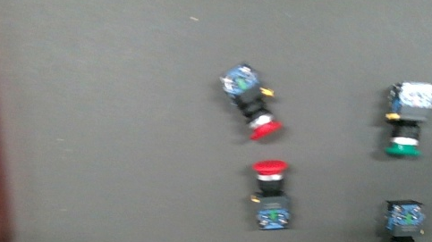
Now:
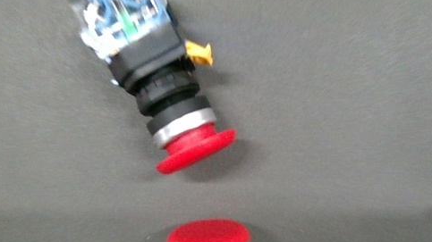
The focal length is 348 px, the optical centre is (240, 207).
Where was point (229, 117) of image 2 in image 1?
[278, 116]
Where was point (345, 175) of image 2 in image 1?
[327, 139]
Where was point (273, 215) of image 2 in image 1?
[295, 158]
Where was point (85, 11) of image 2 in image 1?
[224, 79]
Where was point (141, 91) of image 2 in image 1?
[245, 108]
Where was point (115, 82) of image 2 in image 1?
[233, 104]
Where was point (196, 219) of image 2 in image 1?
[262, 160]
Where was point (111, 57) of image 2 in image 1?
[235, 96]
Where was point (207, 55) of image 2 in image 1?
[271, 94]
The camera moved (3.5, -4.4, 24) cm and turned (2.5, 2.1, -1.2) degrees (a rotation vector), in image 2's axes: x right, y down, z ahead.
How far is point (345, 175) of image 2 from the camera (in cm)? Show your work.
Same point in image 1: (327, 139)
Lens distortion: small
Without the rotation = (327, 139) rotated by (-2.5, -2.1, 1.2) degrees = (314, 157)
Parallax in x = 314 - 345 = -31 px
Pixels from centre = 314 - 240 = 74 px
Depth = (focal length * move right - pixels from centre * move ahead) / parallax = (348 * 3.5 - 74 * 24) / (-31) = (1218 - 1776) / (-31) = -558 / (-31) = 18.0 cm
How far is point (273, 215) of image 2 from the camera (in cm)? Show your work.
Same point in image 1: (295, 158)
Lens distortion: small
Without the rotation = (295, 158) rotated by (-2.5, -2.1, 1.2) degrees = (283, 175)
Parallax in y = 175 - 215 = -40 px
Pixels from centre = 175 - 207 = -32 px
Depth = (focal length * move down - pixels from centre * move ahead) / parallax = (348 * (-4.4) - (-32) * 24) / (-40) = (-1531.2 - (-768)) / (-40) = -763.2 / (-40) = 19.1 cm
